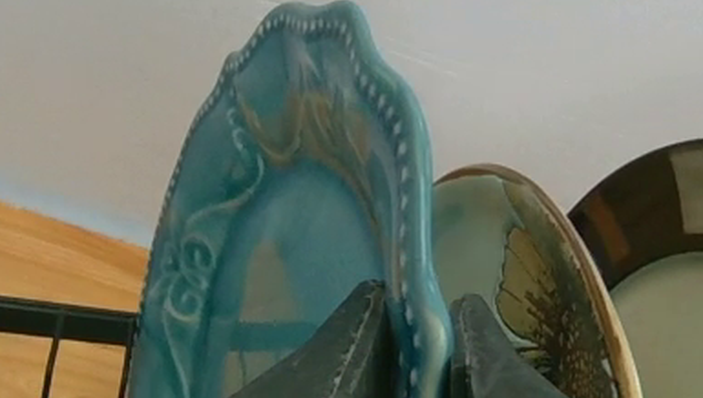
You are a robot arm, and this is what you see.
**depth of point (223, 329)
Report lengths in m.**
Somewhere near 0.248m.

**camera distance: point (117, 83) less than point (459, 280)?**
no

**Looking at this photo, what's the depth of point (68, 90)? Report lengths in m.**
It's about 0.588m away.

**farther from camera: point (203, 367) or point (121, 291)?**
Point (121, 291) is the more distant one.

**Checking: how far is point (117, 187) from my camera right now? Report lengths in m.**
0.634m or so.

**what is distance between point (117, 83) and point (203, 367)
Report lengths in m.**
Just about 0.368m.

